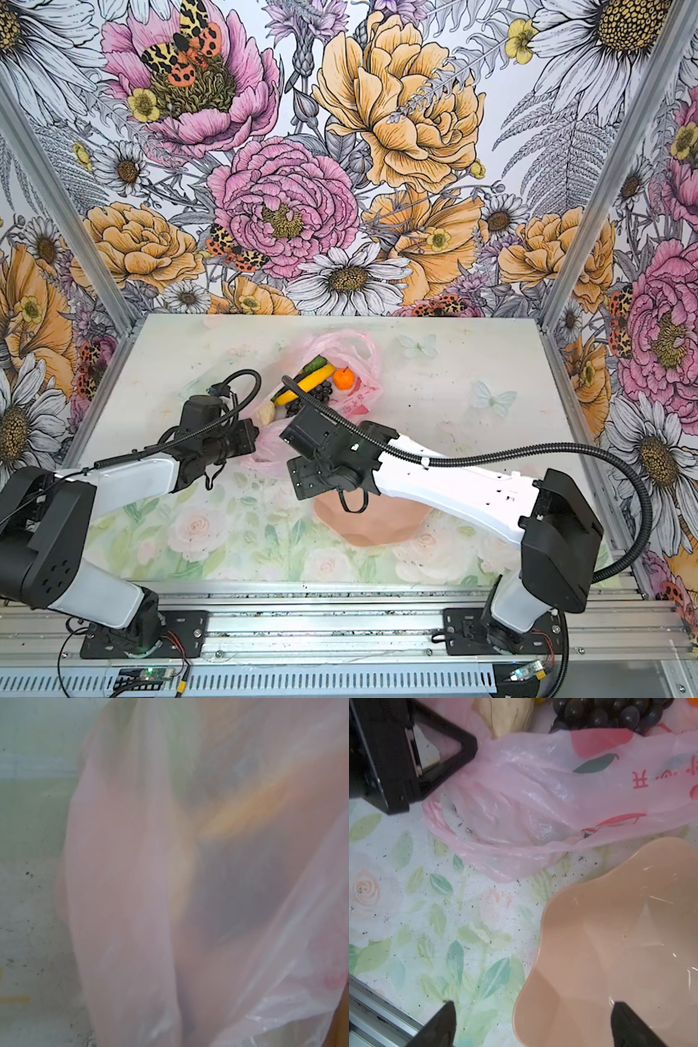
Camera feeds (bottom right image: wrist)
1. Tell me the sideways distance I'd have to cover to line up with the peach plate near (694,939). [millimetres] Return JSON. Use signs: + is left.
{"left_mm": -167}
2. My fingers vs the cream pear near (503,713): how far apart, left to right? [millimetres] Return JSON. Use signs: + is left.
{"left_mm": 27}
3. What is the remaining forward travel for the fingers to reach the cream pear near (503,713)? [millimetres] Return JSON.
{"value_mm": 194}
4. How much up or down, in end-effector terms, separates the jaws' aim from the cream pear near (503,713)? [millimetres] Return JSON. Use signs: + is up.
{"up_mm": 144}
